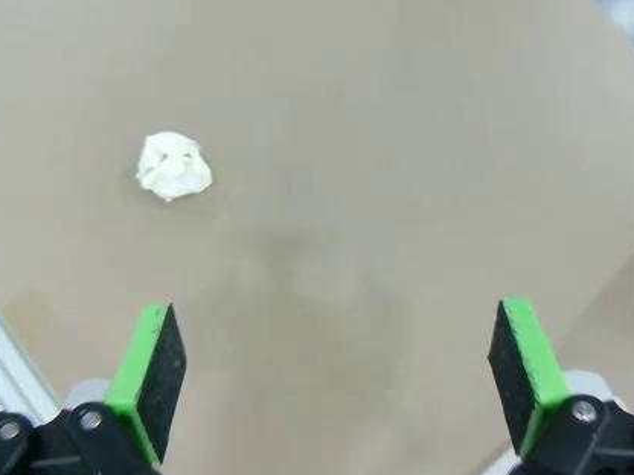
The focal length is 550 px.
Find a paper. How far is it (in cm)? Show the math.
Location: (174, 169)
Opposite edges: (161, 133), (180, 196)
Size in the image = sqrt((180 - 161)^2 + (196 - 133)^2) = 66 px
Real size ≈ 4.9 cm
Distance from the camera = focal length * real size / size in the image = 550 * 4.9 / 66 = 40.8 cm
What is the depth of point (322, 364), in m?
0.393
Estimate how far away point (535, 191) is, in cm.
44.2
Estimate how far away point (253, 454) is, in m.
0.371
